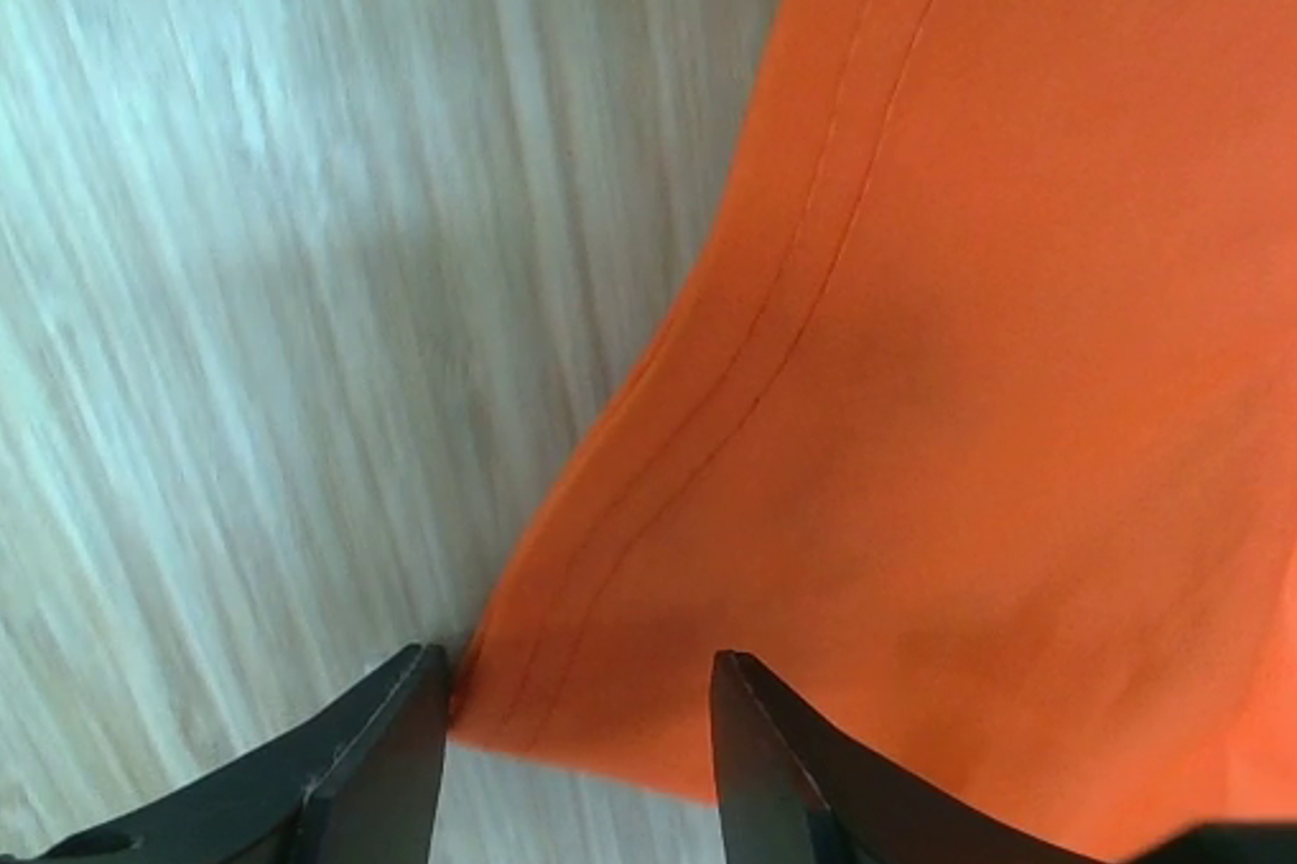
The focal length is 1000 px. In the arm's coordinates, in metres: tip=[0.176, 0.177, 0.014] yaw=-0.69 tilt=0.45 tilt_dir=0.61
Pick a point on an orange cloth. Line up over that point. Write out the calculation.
Orange cloth: at (1002, 432)
Spot straight below the gripper: (571, 666)
Error right in the picture ≈ 0.059 m
Error up in the picture ≈ 0.036 m
Picture right, in the arm's axes = (cos(yaw), sin(yaw)) = (cos(-0.69), sin(-0.69)) = (0.771, -0.637)
Picture up, in the arm's axes = (-sin(yaw), cos(yaw)) = (0.637, 0.771)
Move = error right × picture right + error up × picture up = 0.059 × (0.771, -0.637) + 0.036 × (0.637, 0.771) = (0.068, -0.010) m
Goal = tip + move = (0.176, 0.177) + (0.068, -0.010) = (0.244, 0.167) m
Length of the move = √(0.068² + (-0.010)²) = 0.069 m
Lined up before the move (within 0.02 m)? 0.069 ≥ 0.02, so no
